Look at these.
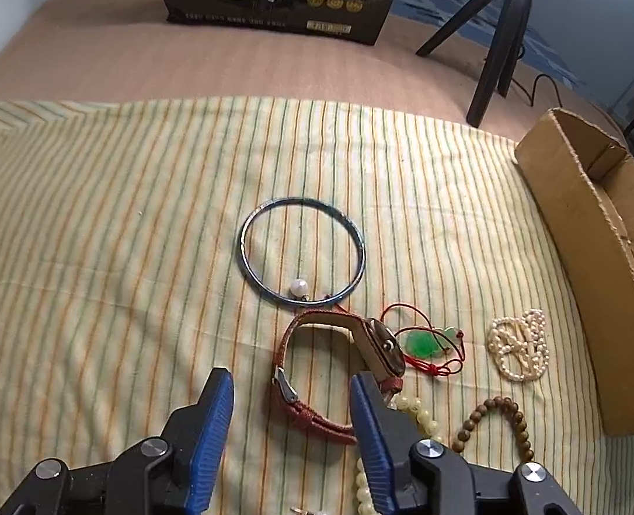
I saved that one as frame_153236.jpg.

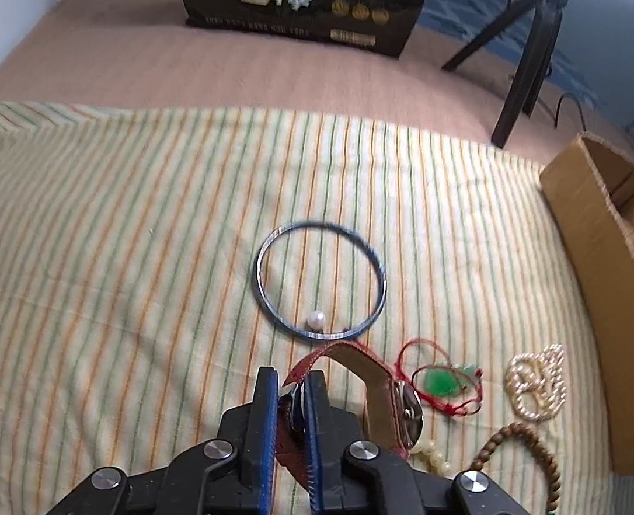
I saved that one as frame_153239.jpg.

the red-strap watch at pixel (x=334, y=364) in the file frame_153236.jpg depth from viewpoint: 16.7 cm
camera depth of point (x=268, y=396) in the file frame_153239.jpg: 9.2 cm
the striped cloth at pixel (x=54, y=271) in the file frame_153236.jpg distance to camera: 15.6 cm
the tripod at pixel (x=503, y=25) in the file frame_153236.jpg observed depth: 25.4 cm
